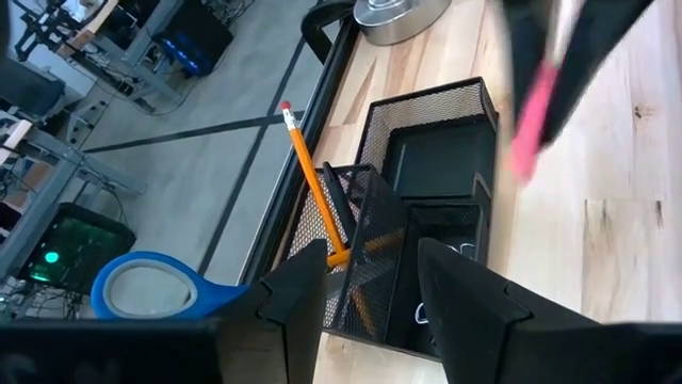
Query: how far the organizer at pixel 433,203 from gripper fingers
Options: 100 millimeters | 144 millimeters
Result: 144 millimeters
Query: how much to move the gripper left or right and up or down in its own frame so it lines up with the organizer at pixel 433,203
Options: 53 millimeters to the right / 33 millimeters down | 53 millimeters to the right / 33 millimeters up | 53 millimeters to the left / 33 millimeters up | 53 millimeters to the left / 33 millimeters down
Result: 53 millimeters to the right / 33 millimeters down
